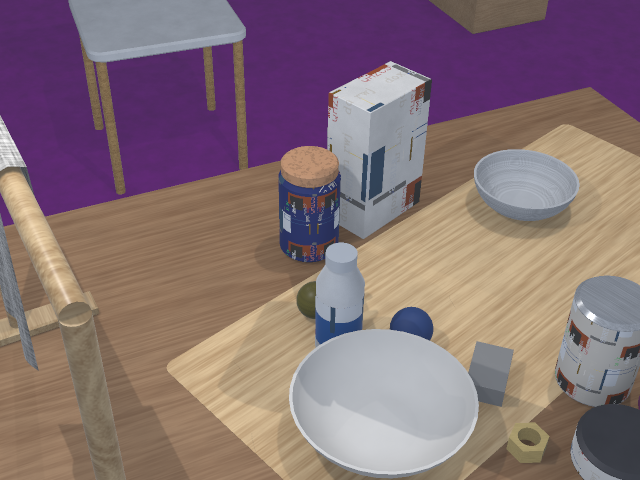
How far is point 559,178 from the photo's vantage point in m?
1.107

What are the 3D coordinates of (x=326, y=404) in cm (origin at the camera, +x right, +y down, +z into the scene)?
(0.6, 15.5, 83.6)

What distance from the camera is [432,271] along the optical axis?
3.289 feet

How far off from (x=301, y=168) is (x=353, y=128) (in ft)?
0.248

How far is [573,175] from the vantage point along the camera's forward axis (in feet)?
3.558

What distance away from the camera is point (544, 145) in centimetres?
121.2

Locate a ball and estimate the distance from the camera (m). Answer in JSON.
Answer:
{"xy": [413, 322], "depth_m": 0.878}

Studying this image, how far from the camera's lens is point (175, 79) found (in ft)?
10.396

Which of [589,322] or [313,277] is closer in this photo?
[589,322]

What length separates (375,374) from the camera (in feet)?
2.836

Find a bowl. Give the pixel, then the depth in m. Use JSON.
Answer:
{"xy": [525, 184], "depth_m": 1.127}

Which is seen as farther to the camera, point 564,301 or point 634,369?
point 564,301

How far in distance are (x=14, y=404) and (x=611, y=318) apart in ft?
1.839

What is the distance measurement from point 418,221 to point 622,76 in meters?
2.442

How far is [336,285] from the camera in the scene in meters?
0.836

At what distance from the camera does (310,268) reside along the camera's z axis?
1.004 metres

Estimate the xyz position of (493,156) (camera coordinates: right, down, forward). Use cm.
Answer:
(21.9, -10.6, 111.8)

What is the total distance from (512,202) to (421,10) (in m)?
2.712

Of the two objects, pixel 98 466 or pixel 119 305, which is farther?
pixel 119 305
